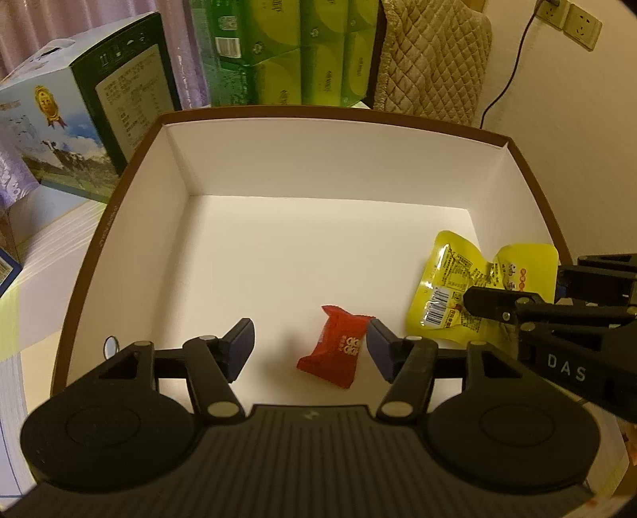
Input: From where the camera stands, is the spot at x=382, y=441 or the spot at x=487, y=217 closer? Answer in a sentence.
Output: Of the spot at x=382, y=441 and the spot at x=487, y=217, the lower depth value goes to the spot at x=382, y=441.
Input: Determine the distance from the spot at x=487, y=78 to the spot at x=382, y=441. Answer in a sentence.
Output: As the crow flies, the spot at x=487, y=78 to the spot at x=382, y=441 is 88.4 cm.
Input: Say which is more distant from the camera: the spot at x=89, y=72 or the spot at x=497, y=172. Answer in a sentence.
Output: Of the spot at x=89, y=72 and the spot at x=497, y=172, the more remote from the camera is the spot at x=497, y=172.
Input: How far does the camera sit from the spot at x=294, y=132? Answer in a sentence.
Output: By my estimate, the spot at x=294, y=132 is 24.8 cm from the camera.
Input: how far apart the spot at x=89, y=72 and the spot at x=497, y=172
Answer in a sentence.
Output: Taking depth into account, the spot at x=89, y=72 and the spot at x=497, y=172 are 39.8 cm apart.
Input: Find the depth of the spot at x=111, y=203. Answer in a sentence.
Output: The distance from the camera to the spot at x=111, y=203 comes out to 17.5 cm.
